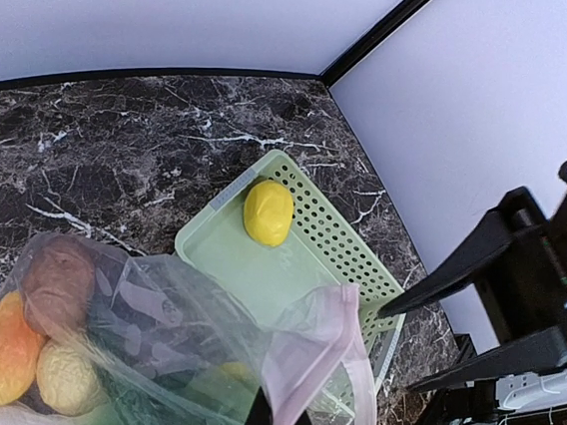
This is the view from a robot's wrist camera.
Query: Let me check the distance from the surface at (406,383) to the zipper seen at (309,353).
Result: 545 millimetres
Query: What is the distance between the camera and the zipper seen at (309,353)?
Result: 90 millimetres
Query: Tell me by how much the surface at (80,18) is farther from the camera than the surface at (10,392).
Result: 150 millimetres
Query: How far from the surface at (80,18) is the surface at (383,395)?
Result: 695 millimetres
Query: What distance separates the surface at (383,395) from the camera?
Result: 481 millimetres
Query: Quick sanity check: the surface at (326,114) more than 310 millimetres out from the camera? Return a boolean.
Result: true
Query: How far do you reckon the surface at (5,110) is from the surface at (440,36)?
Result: 782 millimetres
